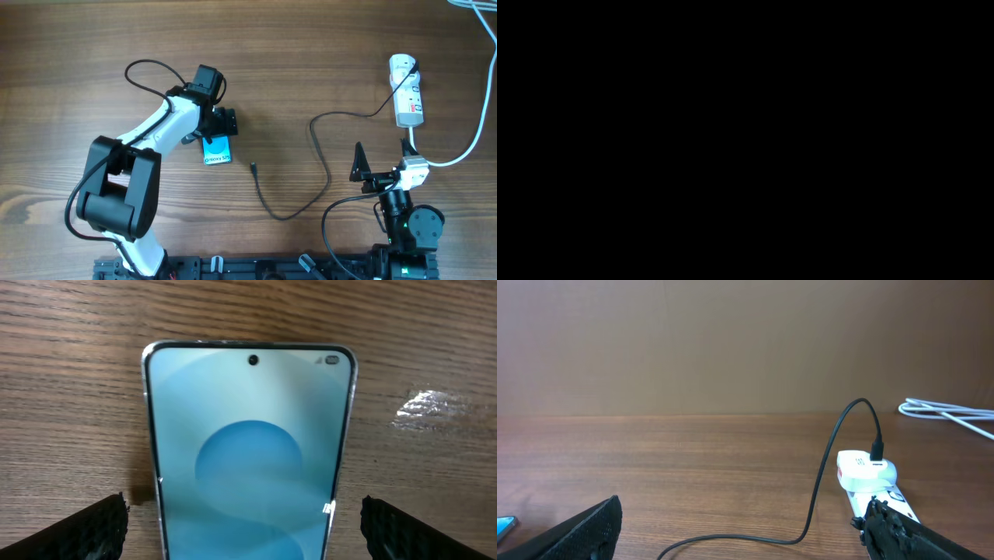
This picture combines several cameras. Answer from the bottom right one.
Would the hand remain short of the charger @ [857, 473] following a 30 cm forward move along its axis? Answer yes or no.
no
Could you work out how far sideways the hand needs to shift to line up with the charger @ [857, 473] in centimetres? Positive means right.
14.6
